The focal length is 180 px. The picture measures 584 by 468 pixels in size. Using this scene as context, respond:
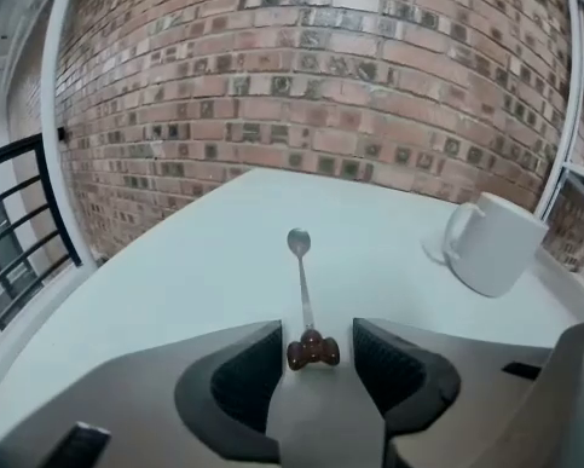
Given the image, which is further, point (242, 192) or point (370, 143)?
point (370, 143)

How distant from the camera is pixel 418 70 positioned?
264 mm

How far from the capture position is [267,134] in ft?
1.435

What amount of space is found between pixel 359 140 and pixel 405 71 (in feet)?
0.670

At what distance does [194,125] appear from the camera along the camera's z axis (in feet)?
1.529

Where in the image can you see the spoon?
(302, 287)

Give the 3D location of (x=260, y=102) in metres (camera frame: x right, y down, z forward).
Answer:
(-0.088, -0.328, 0.398)

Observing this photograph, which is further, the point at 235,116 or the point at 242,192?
the point at 235,116

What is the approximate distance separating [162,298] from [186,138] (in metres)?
0.536

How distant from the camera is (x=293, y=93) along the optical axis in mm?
370

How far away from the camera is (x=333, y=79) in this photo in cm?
33.1

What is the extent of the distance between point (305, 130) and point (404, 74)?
0.276 metres

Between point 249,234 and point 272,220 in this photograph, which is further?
point 272,220

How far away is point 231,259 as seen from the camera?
0.184m

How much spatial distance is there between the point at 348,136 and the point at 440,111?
0.797 feet

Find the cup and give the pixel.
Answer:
[496, 246]

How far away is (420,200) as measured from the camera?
382 millimetres

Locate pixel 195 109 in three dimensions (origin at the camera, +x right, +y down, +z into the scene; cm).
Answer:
(-28.9, -34.9, 44.1)

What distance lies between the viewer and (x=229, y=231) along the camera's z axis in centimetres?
22.5
